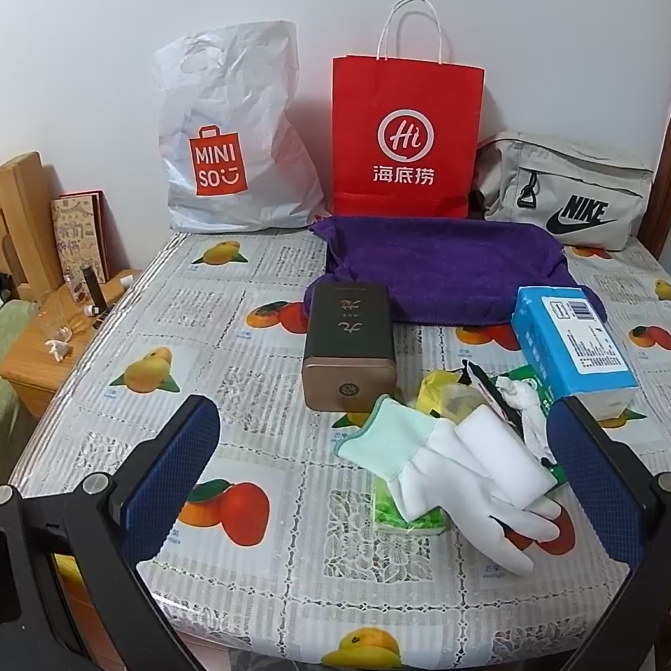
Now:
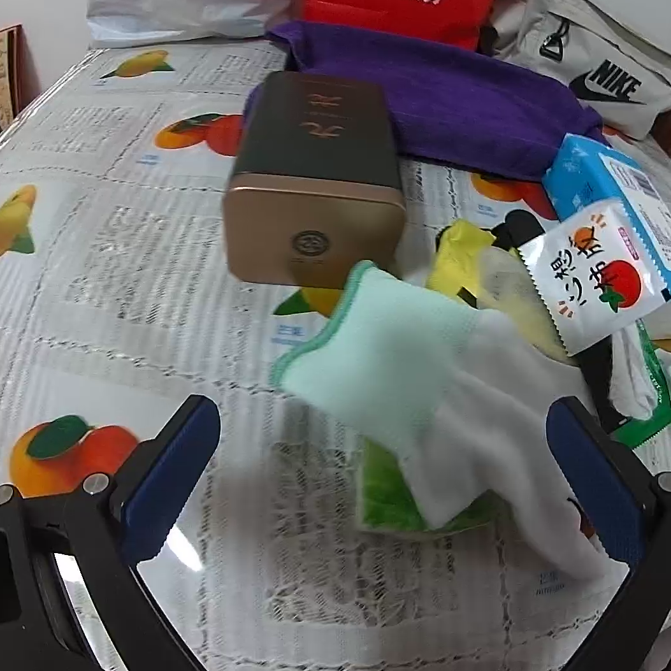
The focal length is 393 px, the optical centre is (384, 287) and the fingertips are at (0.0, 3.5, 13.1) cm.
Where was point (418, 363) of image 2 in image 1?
[400, 445]
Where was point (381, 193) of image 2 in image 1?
[383, 362]
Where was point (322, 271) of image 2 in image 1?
[356, 403]
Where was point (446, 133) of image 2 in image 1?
[431, 305]
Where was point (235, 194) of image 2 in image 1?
[307, 368]
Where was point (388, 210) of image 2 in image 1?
[388, 370]
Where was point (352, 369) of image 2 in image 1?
[369, 451]
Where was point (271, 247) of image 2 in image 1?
[328, 393]
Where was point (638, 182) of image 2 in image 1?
[574, 310]
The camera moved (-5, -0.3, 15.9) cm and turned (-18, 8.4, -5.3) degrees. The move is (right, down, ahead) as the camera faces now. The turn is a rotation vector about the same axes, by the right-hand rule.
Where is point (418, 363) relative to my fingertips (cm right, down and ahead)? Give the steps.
Match in image 1: (400, 445)
Lens distortion: small
Corrected for the turn = (400, 445) rotated by (18, -8.4, 5.3) degrees = (334, 313)
Parallax in x = 334 - 418 = -84 px
Pixels from centre = 334 - 384 = -50 px
Depth = (focal length * move right - pixels from centre * move ahead) / parallax = (393 * (-5) - (-50) * 15.9) / (-84) = (-1965 - (-795)) / (-84) = -1170 / (-84) = 13.9 cm
Right of the camera = (x - centre x) * depth / focal length = (418 - 384) * 13.9 / 393 = 1.2 cm
Down from the camera = (y - centre y) * depth / focal length = (363 - 287) * 13.9 / 393 = 2.7 cm
Offset = (right, down, depth) - fingertips = (1.2, 2.7, 13.9) - (0.0, 3.5, 13.1) = (1.2, -0.8, 0.8) cm
Would closing now pinch that exact spot? maybe
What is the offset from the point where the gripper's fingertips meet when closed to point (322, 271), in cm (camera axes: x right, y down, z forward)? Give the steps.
Match in image 1: (356, 403)
Lens distortion: small
Corrected for the turn = (356, 403) rotated by (18, -8.4, 5.3) degrees = (294, 272)
Parallax in x = 294 - 322 = -28 px
Pixels from centre = 294 - 384 = -90 px
Depth = (focal length * move right - pixels from centre * move ahead) / parallax = (393 * (-5) - (-90) * 15.9) / (-28) = (-1965 - (-1431)) / (-28) = -534 / (-28) = 19.1 cm
Right of the camera = (x - centre x) * depth / focal length = (322 - 384) * 19.1 / 393 = -3.0 cm
Down from the camera = (y - centre y) * depth / focal length = (271 - 287) * 19.1 / 393 = -0.8 cm
Offset = (right, down, depth) - fingertips = (-3.0, -0.8, 19.1) - (0.0, 3.5, 13.1) = (-3.0, -4.3, 6.0) cm
Would closing now pinch that exact spot? no
